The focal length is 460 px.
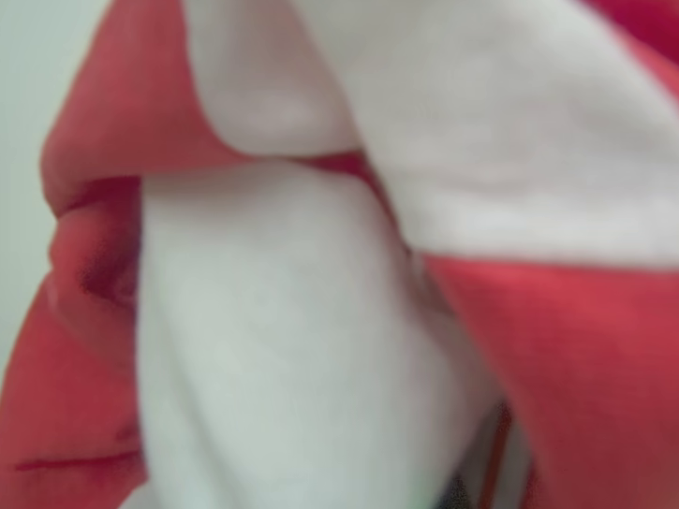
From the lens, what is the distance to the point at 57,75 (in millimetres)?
579

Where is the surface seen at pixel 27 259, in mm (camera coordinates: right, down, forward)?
(-415, 7, 599)

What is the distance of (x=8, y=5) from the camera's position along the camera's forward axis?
0.567 metres

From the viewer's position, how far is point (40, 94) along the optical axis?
581 millimetres

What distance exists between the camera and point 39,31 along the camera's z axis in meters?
0.572

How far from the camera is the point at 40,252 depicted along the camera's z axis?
59.8 cm

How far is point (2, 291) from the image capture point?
1.975ft

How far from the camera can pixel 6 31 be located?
571mm

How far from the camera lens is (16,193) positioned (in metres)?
0.591

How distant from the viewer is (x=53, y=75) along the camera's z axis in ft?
1.900
